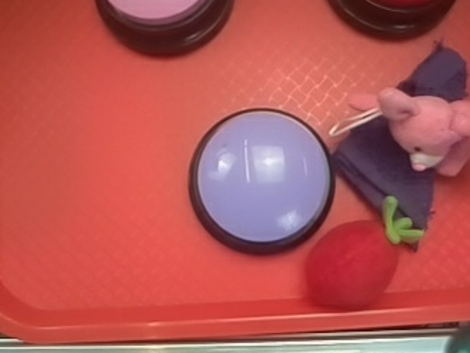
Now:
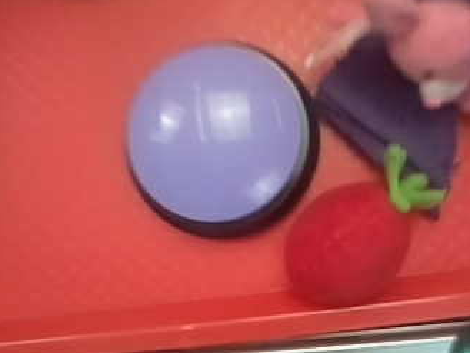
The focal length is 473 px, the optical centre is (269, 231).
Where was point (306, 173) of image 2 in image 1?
[324, 211]
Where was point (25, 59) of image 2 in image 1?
[109, 104]
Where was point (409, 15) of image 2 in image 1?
[408, 110]
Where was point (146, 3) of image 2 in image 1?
[208, 72]
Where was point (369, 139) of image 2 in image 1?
[371, 189]
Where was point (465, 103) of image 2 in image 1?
[440, 168]
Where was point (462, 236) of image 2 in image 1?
[433, 265]
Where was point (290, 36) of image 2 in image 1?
[316, 107]
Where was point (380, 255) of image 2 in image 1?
[377, 273]
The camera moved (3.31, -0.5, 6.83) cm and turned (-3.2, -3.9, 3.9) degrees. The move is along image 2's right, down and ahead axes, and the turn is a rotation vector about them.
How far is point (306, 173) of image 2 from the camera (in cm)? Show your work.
Same point in image 1: (324, 211)
Lens distortion: small
Without the rotation = (324, 211) rotated by (3.2, 3.9, -3.9) degrees = (355, 179)
Parallax in x = 355 - 306 = 49 px
Pixels from centre = 355 - 269 = 86 px
Depth = (focal length * move right - pixels from centre * move ahead) / parallax = (473 * 3.31 - 86 * 6.83) / 49 = (1565.63 - 587.38) / 49 = 978.25 / 49 = 20.0 cm
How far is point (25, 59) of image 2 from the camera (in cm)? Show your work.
Same point in image 1: (109, 104)
Lens distortion: too large to triangulate
Depth by eye: about 22.1 cm
